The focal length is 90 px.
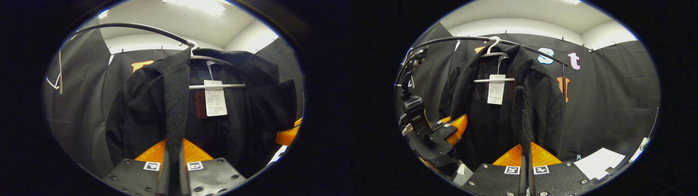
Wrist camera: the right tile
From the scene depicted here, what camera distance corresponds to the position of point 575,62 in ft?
3.098

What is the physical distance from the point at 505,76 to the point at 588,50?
5.170 feet

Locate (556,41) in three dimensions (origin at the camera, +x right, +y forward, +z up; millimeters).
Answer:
(466, 965, 931)

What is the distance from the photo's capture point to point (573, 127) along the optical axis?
0.908m

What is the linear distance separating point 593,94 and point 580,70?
398 mm

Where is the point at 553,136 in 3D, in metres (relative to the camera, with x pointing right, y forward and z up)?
(0.068, 0.178, -0.097)

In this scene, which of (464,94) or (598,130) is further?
(598,130)

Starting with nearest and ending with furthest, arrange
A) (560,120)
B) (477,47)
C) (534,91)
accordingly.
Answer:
(560,120) → (534,91) → (477,47)

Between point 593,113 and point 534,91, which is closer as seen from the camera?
point 534,91

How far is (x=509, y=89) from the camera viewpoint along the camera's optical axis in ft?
0.799

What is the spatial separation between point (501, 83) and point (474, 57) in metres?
0.138

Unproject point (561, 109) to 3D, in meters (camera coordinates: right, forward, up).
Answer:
(0.085, 0.186, -0.029)

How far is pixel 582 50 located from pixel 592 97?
2.762 ft

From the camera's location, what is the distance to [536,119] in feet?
0.676

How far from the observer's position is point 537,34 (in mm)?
960

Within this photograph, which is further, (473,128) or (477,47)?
(477,47)

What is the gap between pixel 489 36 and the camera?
2.992 feet

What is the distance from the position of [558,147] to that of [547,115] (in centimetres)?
9.7

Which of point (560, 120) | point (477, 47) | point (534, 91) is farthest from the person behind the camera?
point (477, 47)

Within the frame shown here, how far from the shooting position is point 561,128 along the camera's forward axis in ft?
0.592

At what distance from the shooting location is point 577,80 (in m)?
0.935

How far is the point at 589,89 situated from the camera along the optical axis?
3.062ft

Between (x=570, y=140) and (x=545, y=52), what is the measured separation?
1.284m
